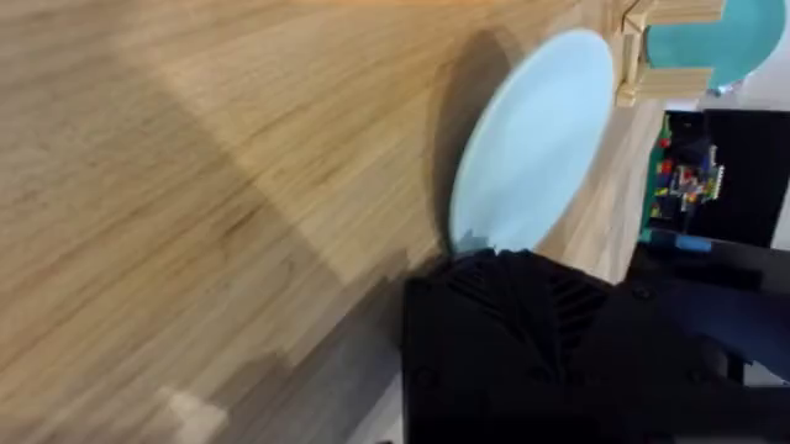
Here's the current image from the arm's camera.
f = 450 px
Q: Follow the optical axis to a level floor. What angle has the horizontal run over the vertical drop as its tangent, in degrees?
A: 57°
